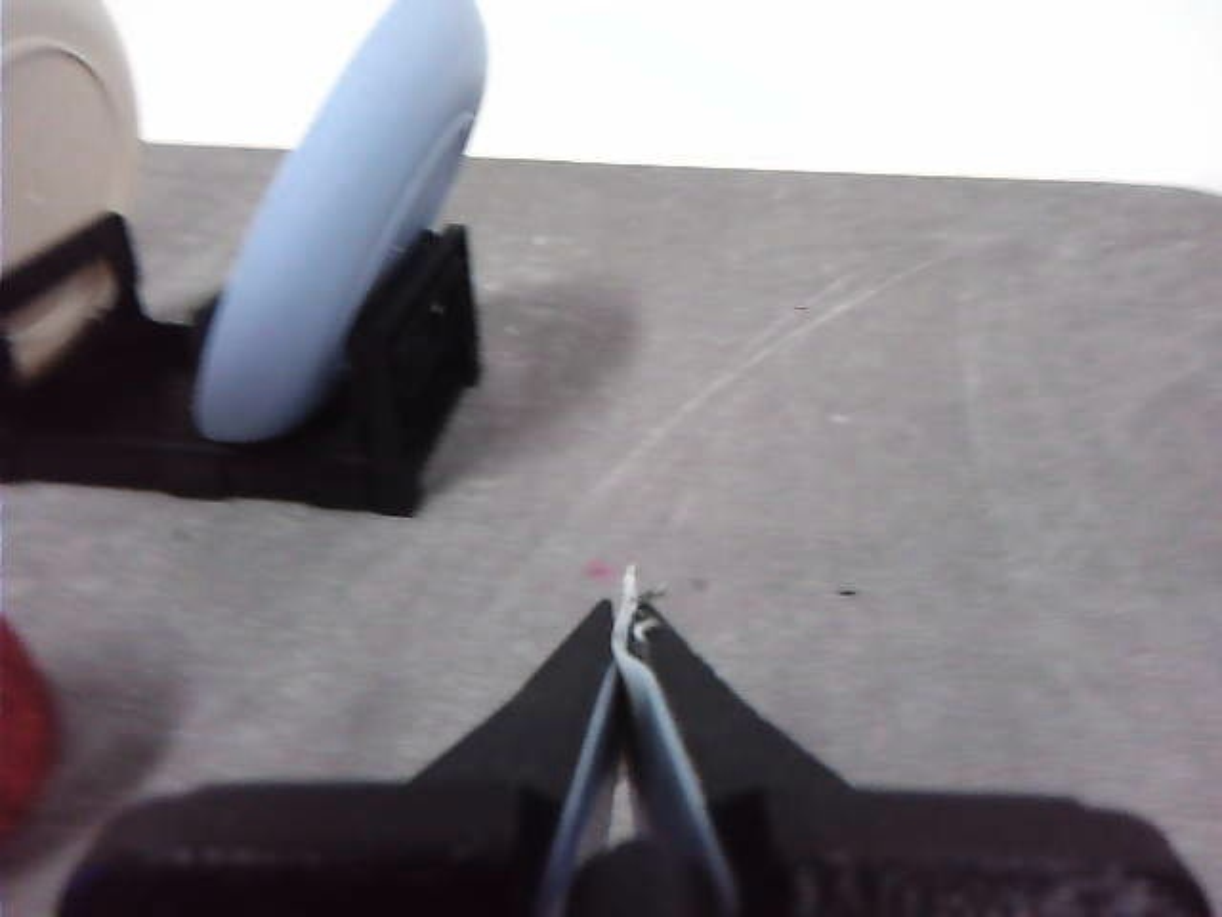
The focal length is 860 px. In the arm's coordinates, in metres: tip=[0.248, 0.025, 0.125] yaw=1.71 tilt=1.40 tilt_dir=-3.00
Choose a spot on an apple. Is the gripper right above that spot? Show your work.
Apple: pixel (21, 747)
Where the gripper would land: below the image
Error right in the image ≈ -0.153 m
Error up in the image ≈ 0.051 m
Image right, in the arm's axes = (cos(yaw), sin(yaw)) = (cos(1.71), sin(1.71)) = (-0.139, 0.990)
Image up, in the arm's axes = (-sin(yaw), cos(yaw)) = (-0.990, -0.139)
Move = error right × image right + error up × image up = -0.153 × (-0.139, 0.990) + 0.051 × (-0.990, -0.139) = (-0.029, -0.159) m
Goal = tip + move = (0.248, 0.025) + (-0.029, -0.159) = (0.219, -0.134) m
Distance to move = √((-0.029)² + (-0.159)²) = 0.162 m
Lined up (within 0.02 m)? 0.162 ≥ 0.02, so no
